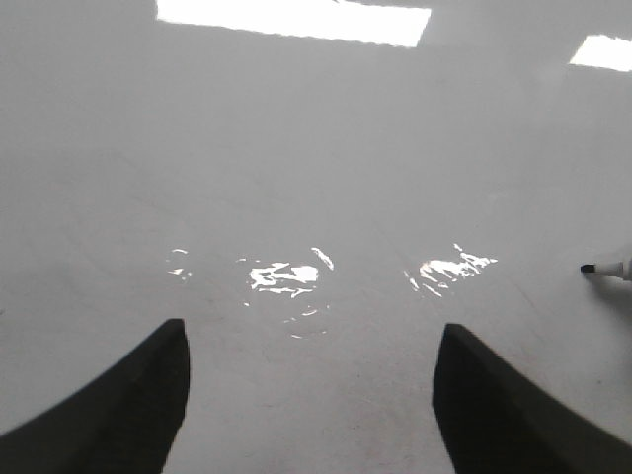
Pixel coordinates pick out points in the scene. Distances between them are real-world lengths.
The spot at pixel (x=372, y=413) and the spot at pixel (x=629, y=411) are 17.4 centimetres apart.
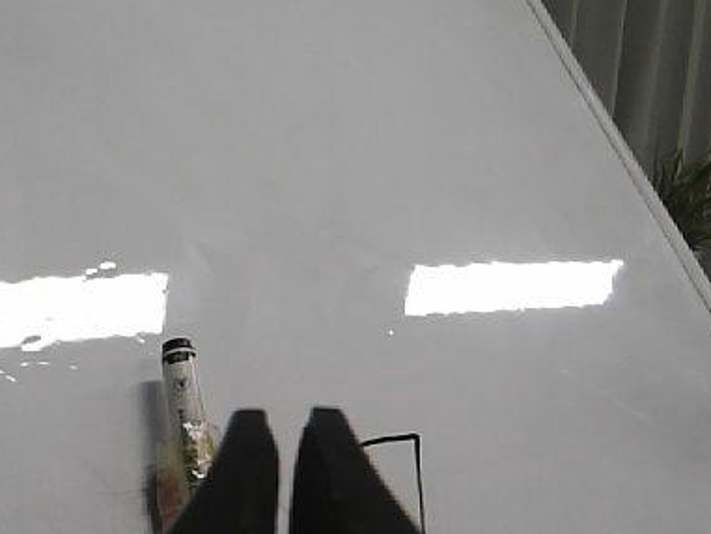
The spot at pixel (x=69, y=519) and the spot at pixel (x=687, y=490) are 39.4 centimetres apart.
